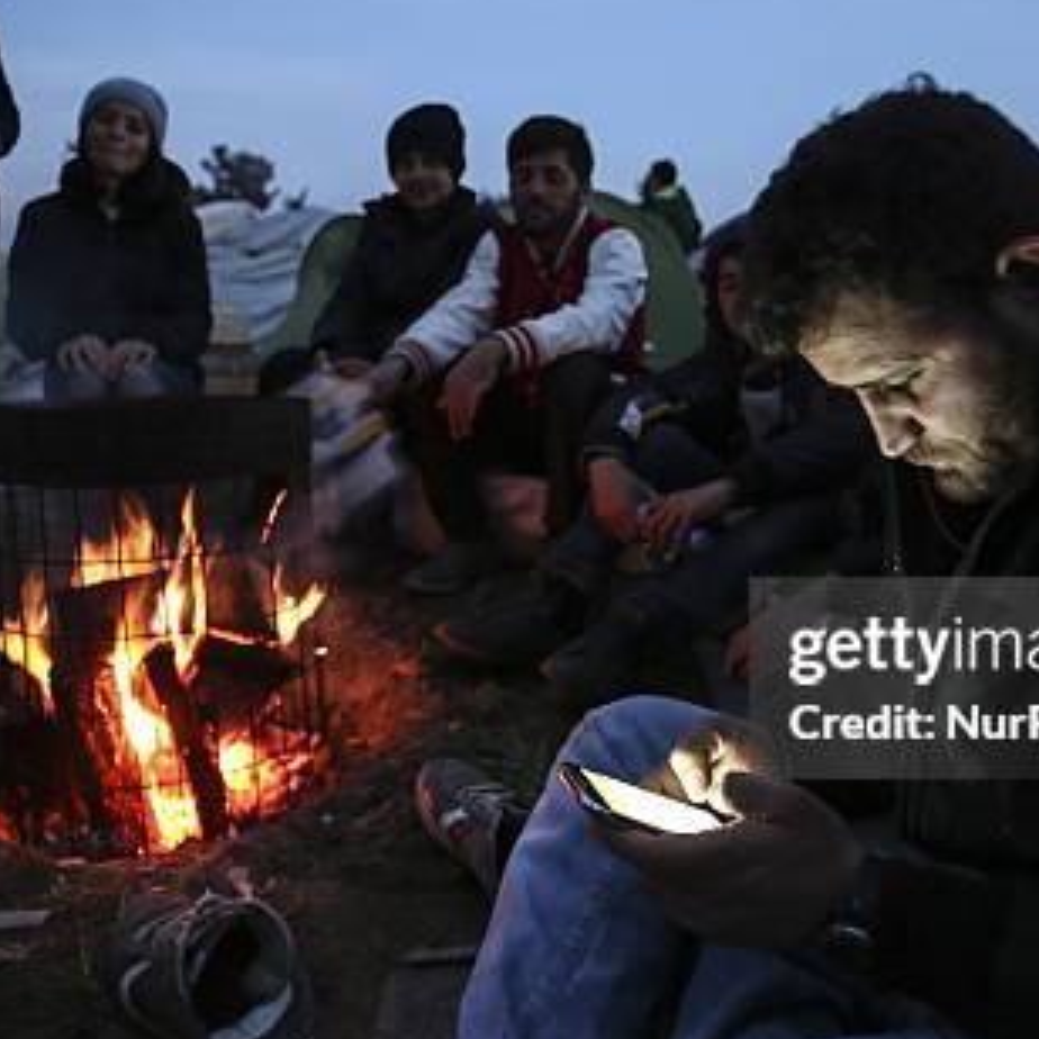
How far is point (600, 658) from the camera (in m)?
3.318
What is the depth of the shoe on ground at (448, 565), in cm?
444.1
